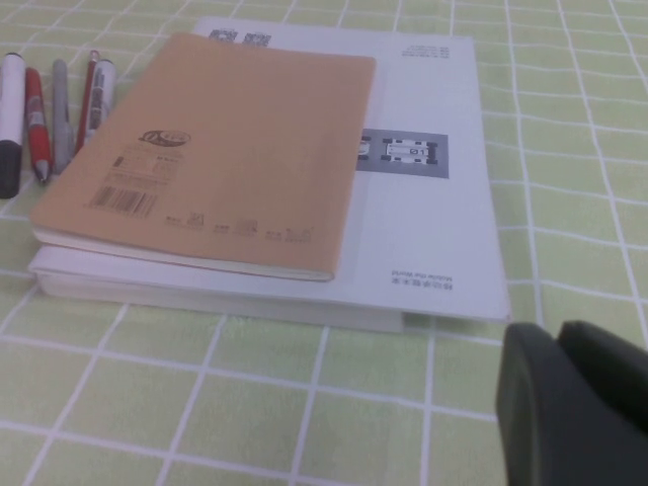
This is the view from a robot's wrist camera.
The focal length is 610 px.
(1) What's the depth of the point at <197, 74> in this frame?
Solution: 387 mm
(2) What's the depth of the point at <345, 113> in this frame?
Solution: 364 mm
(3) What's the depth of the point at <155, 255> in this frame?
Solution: 276 mm
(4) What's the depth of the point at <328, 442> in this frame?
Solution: 237 mm
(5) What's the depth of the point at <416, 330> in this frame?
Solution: 278 mm
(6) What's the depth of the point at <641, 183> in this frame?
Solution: 362 mm
